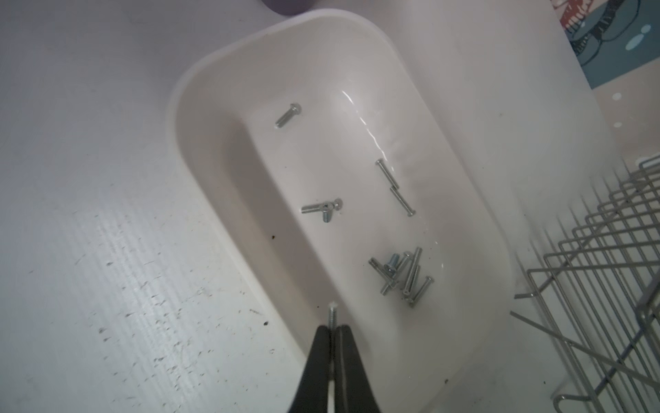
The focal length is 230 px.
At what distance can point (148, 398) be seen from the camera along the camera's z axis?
165 mm

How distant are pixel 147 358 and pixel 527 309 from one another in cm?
35.8

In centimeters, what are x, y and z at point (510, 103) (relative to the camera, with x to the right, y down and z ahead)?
(22.1, -11.6, 28.3)

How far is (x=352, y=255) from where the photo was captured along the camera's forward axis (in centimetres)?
20.9

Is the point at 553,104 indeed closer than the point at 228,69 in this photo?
No

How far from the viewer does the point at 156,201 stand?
0.588ft

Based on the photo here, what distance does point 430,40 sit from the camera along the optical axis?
0.26 m

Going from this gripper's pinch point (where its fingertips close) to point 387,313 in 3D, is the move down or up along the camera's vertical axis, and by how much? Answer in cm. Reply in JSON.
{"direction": "down", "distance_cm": 4.1}

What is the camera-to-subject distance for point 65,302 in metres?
0.16

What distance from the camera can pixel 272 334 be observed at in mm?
188

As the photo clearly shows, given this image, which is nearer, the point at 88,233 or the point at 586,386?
the point at 88,233

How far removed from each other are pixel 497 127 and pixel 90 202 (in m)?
0.40

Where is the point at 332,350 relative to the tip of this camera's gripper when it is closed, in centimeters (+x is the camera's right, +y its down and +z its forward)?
(0.0, -0.1, -1.1)

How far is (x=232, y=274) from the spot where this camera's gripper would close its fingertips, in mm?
121

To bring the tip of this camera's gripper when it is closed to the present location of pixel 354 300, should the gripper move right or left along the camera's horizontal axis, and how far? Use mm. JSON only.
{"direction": "right", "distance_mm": 21}

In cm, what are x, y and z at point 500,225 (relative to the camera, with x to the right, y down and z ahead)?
(18.9, 2.2, 25.7)

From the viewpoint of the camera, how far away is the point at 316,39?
166 mm

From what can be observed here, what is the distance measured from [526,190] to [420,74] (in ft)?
0.58

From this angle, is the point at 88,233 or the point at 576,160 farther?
the point at 576,160

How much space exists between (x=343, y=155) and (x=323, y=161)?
20 millimetres

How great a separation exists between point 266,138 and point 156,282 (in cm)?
13.5

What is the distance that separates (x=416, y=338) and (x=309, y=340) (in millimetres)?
101

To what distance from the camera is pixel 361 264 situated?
0.690ft

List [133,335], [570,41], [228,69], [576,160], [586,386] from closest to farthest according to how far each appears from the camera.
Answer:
[228,69] < [133,335] < [586,386] < [576,160] < [570,41]

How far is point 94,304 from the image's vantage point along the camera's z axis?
0.535ft

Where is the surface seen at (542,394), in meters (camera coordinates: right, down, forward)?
(0.225, 0.188, 0.245)

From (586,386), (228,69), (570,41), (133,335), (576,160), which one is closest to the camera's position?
(228,69)
